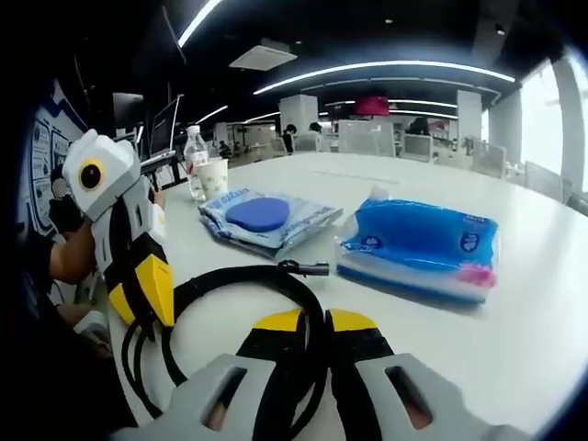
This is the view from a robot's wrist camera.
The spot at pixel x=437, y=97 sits 352.1 cm from the camera.
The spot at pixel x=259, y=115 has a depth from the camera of 466.5 cm.
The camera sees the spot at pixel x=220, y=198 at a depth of 30.7 cm.
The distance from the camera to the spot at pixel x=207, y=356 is 9.1 cm.
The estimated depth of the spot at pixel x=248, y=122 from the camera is 473.5 cm.
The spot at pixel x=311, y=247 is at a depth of 20.8 cm.
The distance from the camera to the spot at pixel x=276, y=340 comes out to 7.2 cm.
